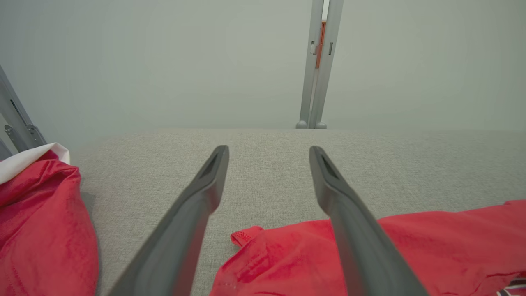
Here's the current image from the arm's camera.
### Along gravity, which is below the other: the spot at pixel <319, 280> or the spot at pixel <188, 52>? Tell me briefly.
The one that's lower is the spot at pixel <319, 280>.

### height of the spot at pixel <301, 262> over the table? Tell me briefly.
Measured up from the table, the spot at pixel <301, 262> is at 1.2 inches.

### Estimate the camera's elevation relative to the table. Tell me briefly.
The lens's height over the table is 7.2 inches.

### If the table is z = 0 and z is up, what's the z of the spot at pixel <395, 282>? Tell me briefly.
Measured up from the table, the spot at pixel <395, 282> is at 5.0 inches.

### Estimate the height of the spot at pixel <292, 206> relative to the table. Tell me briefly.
Measured up from the table, the spot at pixel <292, 206> is at 0.0 inches.

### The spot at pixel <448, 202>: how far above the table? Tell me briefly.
Measured up from the table, the spot at pixel <448, 202> is at 0.0 inches.

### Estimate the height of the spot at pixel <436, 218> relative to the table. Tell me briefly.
Measured up from the table, the spot at pixel <436, 218> is at 0.7 inches.

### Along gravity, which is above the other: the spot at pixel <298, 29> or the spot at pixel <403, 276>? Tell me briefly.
The one that's higher is the spot at pixel <298, 29>.

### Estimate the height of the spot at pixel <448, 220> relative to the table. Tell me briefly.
Relative to the table, the height of the spot at pixel <448, 220> is 0.7 inches.

